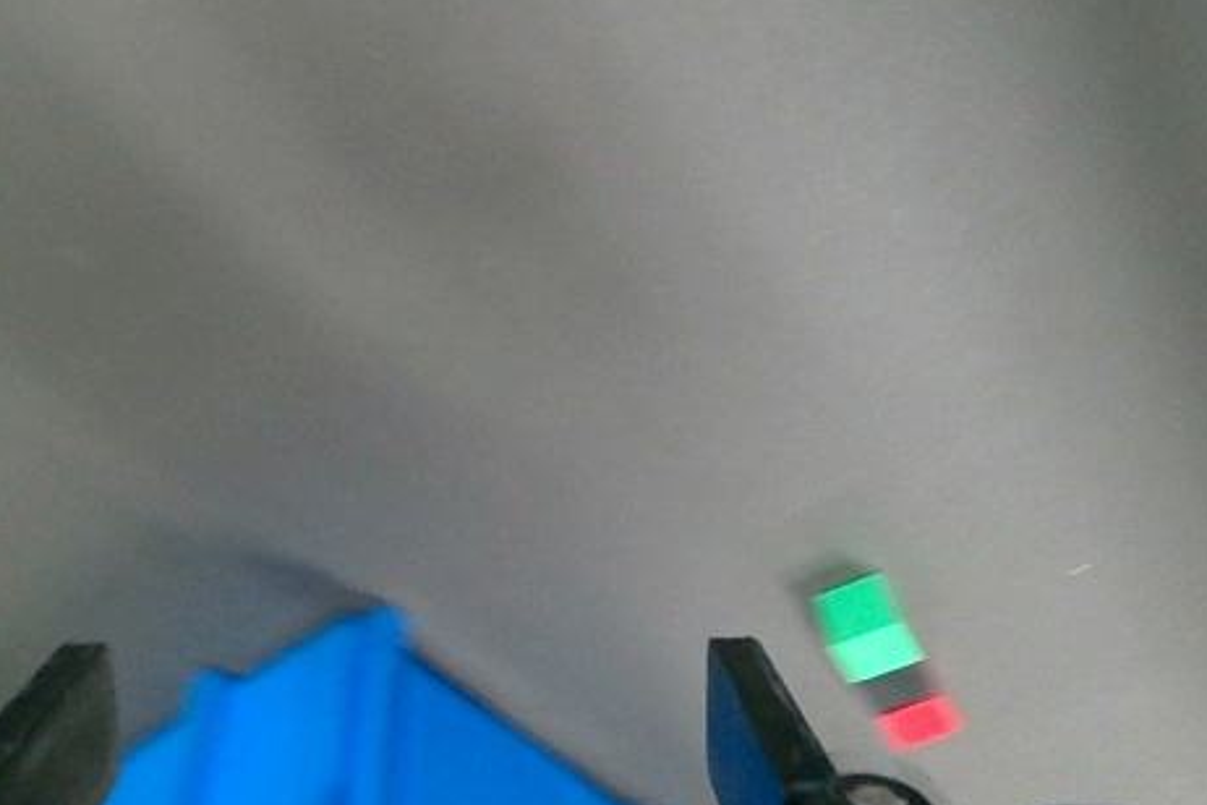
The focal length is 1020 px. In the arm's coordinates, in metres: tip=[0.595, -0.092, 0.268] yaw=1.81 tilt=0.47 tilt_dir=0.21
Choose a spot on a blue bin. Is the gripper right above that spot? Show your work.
Blue bin: pixel (333, 795)
Going straight down, the gripper lands at: (455, 112)
Error right in the image: about -0.061 m
Error up in the image: about -0.277 m
Image right, in the arm's axes = (cos(yaw), sin(yaw)) = (cos(1.81), sin(1.81)) = (-0.237, 0.972)
Image up, in the arm's axes = (-sin(yaw), cos(yaw)) = (-0.972, -0.237)
Move = error right * image right + error up * image up = -0.061 * (-0.237, 0.972) + (-0.277) * (-0.972, -0.237) = (0.284, 0.006) m
Target = tip + move = (0.595, -0.092) + (0.284, 0.006) = (0.879, -0.086) m
Distance to move = sqrt(0.284^2 + 0.006^2) = 0.284 m
Lined up (within 0.02 m)? 0.284 >= 0.02, so no
